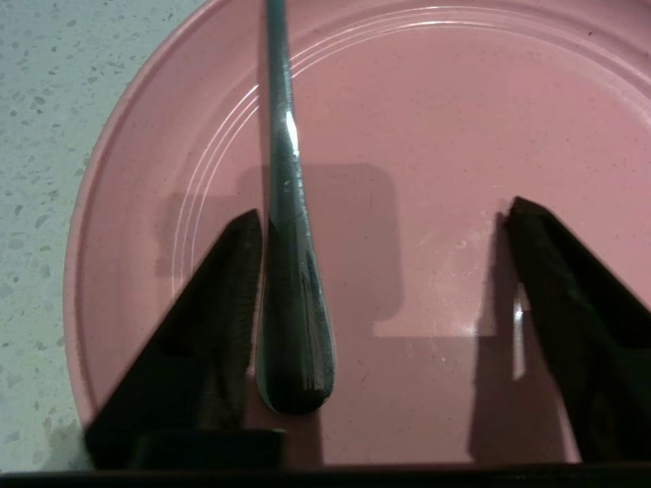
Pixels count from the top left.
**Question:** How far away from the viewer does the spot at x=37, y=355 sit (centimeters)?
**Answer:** ~12.4 centimeters

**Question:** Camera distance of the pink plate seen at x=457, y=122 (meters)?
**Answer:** ~0.147 meters

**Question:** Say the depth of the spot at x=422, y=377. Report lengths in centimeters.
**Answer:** ~11.7 centimeters

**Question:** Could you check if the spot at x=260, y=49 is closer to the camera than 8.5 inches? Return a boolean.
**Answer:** true

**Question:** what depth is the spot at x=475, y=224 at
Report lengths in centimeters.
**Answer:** ~13.4 centimeters

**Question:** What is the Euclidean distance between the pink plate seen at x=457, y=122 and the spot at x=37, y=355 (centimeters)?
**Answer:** ~14.4 centimeters

